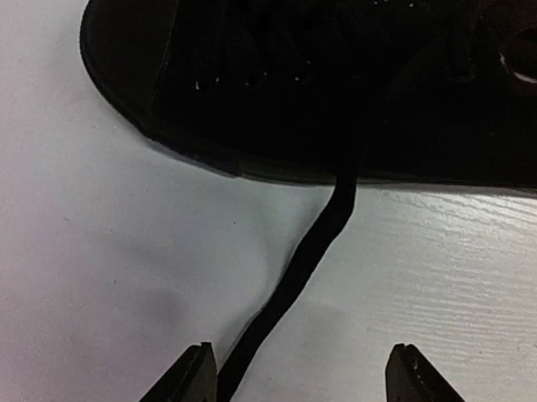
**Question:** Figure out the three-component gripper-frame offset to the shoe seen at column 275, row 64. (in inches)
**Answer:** Left by 0.4 in; up by 2.6 in; forward by 2.2 in

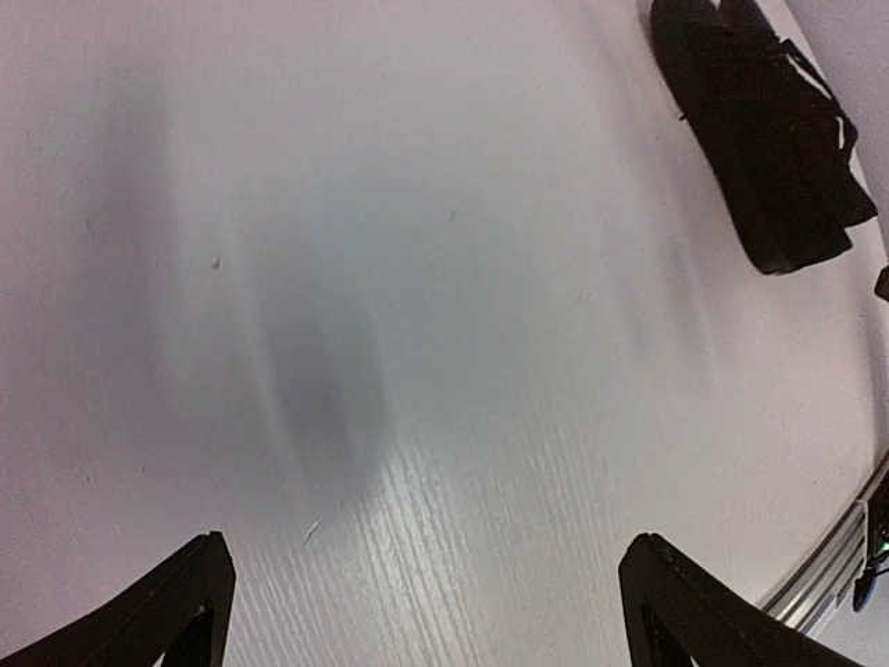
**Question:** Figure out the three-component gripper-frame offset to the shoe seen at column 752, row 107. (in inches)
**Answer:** Right by 9.9 in; up by 4.7 in; forward by 10.7 in

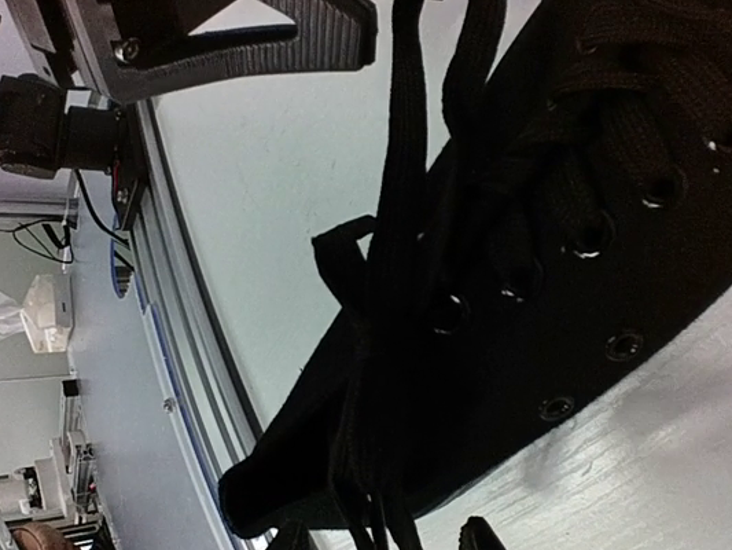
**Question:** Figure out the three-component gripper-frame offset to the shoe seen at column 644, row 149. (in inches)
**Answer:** Right by 1.7 in; up by 3.1 in; forward by 0.6 in

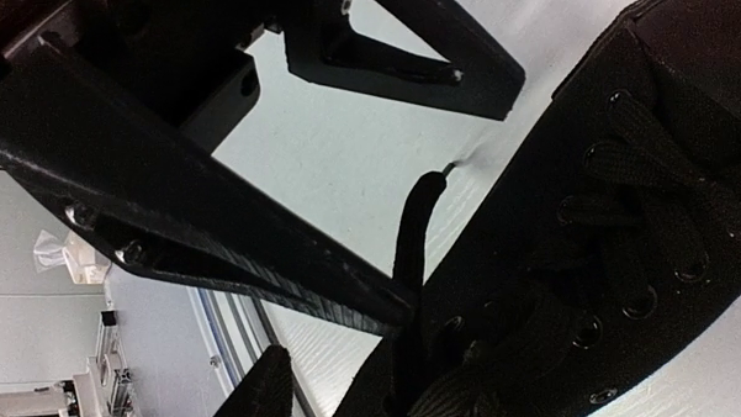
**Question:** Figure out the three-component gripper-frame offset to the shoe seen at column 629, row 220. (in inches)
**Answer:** Right by 2.3 in; up by 1.2 in; forward by 0.5 in

